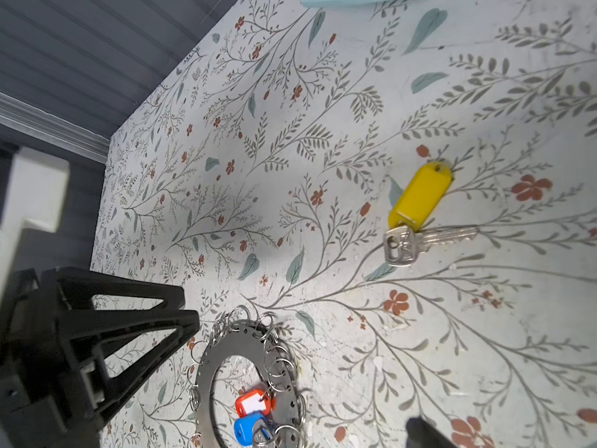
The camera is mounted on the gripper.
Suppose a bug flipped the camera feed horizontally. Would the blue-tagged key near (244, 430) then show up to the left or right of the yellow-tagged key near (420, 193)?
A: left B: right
B
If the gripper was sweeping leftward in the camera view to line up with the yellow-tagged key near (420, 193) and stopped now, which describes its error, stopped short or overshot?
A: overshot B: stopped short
A
